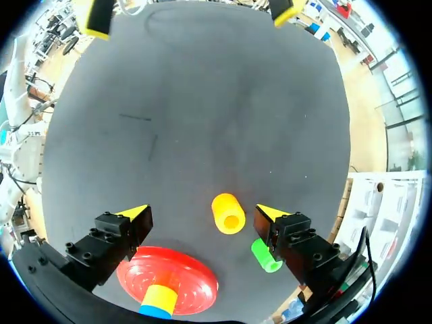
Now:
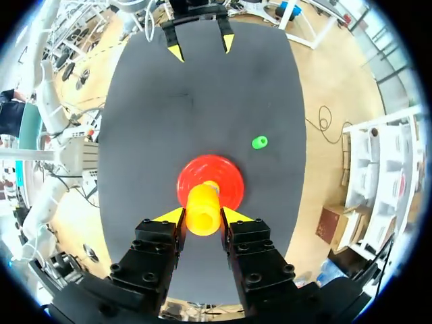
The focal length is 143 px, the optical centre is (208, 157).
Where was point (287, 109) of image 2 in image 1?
[329, 186]
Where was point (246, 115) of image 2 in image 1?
[257, 192]
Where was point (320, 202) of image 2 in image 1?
hidden
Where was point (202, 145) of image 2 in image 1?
[156, 230]
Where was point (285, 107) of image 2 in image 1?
[327, 183]
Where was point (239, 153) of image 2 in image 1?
[222, 257]
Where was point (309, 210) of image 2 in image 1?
hidden
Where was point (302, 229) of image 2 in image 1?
hidden
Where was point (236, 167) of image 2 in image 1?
[211, 274]
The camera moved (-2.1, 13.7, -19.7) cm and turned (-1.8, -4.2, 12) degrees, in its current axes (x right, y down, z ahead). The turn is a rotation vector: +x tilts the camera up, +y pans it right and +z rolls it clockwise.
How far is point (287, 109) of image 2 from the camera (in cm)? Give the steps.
Same point in image 1: (329, 186)
Lens distortion: too large to triangulate
Depth by eye ≈ 34.3 cm
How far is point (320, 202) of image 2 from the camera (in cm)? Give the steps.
Same point in image 1: hidden, so can't triangulate
Depth by eye ≈ 101.0 cm
